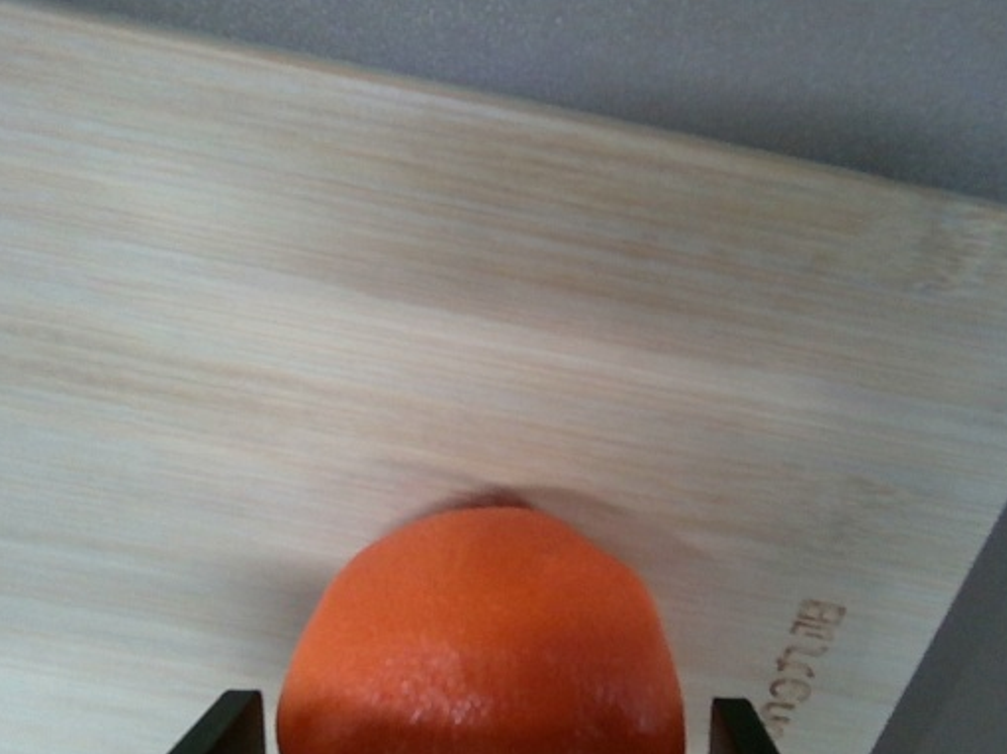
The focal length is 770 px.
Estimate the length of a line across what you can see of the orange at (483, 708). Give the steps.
Real size ≈ 6.9 cm
Edge pixels: (279, 708), (681, 708)
Size in the image = 681 - 279 = 402 px
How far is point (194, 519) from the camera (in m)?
0.164
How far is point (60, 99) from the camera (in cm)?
12.9
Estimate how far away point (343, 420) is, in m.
0.152
